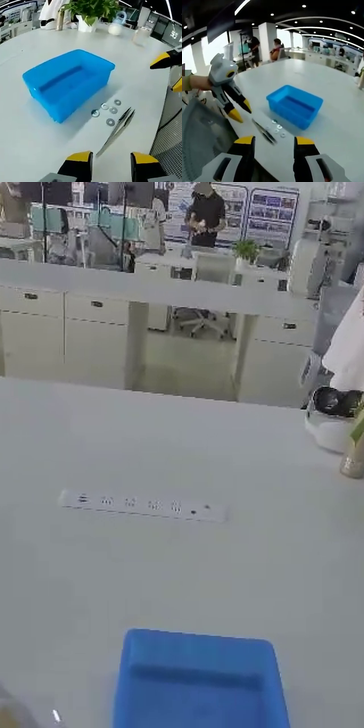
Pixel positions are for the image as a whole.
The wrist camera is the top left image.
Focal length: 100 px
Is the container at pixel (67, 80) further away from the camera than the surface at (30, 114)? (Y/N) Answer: Y.
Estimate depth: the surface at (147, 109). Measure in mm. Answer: Roughly 213 mm.
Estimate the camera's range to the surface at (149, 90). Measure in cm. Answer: Roughly 26.4 cm.
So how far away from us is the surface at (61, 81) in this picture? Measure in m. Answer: Roughly 0.249 m.
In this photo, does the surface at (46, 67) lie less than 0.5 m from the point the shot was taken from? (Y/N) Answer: Y.
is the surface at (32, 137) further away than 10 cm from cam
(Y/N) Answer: Y.
